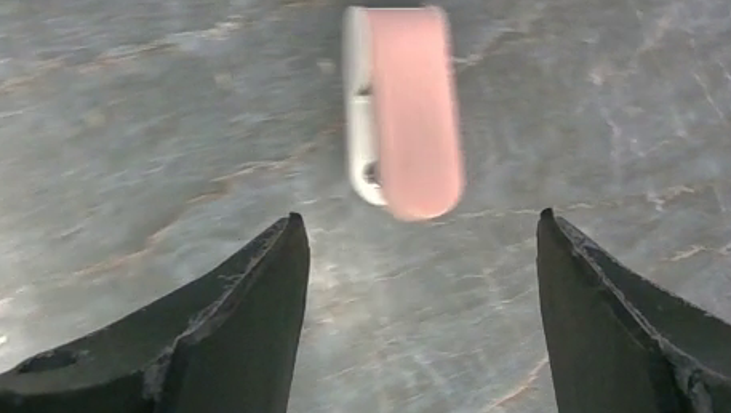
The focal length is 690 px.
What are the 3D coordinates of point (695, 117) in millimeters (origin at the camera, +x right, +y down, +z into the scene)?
(130, -35, 260)

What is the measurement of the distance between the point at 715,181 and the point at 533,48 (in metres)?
0.099

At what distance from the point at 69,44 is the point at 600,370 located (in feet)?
0.590

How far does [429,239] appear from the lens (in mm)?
249

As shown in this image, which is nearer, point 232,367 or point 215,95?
point 232,367

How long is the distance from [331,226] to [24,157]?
96 millimetres

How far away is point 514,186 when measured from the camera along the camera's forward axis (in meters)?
0.250

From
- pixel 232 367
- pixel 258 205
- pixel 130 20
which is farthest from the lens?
pixel 258 205

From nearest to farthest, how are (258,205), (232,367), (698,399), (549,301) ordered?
(698,399), (232,367), (549,301), (258,205)

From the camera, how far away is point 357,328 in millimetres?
252

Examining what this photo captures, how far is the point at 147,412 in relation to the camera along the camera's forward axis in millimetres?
68

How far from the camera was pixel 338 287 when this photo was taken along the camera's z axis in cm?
24.6

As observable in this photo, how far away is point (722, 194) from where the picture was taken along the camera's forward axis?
27.1 centimetres

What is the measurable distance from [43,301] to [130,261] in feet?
0.092

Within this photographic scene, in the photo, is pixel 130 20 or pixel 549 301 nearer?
pixel 549 301

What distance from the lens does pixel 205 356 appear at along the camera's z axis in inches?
3.32

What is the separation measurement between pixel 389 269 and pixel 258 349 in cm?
14.2

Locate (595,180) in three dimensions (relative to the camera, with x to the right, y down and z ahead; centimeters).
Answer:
(8.8, -1.0, 25.7)

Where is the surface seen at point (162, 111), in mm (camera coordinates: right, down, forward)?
(-62, -30, 219)

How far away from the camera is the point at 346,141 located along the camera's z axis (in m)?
0.234

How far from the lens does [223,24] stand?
8.51 inches

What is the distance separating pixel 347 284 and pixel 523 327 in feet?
0.237

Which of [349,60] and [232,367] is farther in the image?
[349,60]
